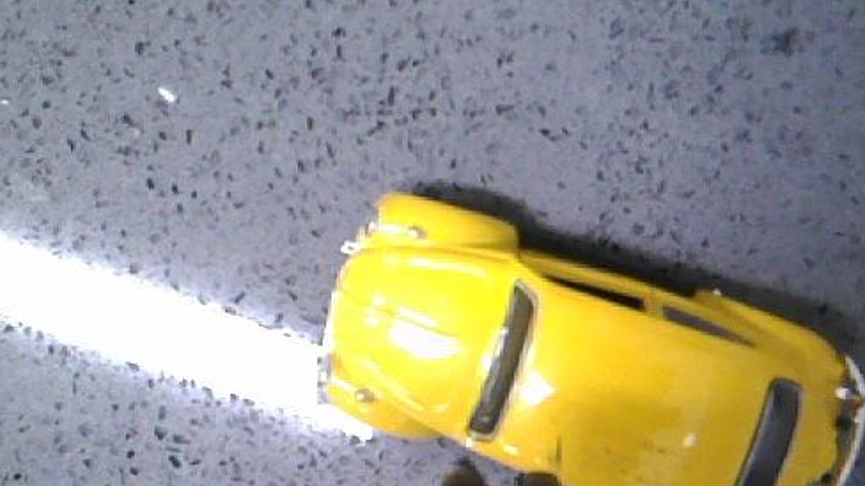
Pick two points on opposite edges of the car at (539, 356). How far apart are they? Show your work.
Actual size ~ 11.0 cm
Edge pixels: (335, 288), (853, 463)
Size in pixels = sqrt((853 - 335)**2 + (463 - 288)**2) = 547 px
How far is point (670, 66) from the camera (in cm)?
18.4
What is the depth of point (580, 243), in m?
0.189
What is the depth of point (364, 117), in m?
0.188
